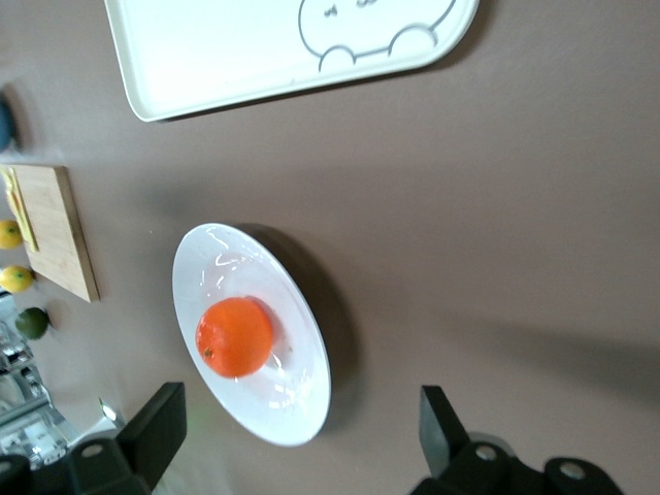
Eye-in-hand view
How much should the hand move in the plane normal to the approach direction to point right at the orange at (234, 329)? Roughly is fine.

0.07m to the left, then 0.03m down

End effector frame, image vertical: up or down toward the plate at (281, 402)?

down

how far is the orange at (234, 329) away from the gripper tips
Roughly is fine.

0.20m

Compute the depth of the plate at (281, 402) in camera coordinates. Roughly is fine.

0.39m

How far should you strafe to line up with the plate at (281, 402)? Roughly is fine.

0.04m to the left

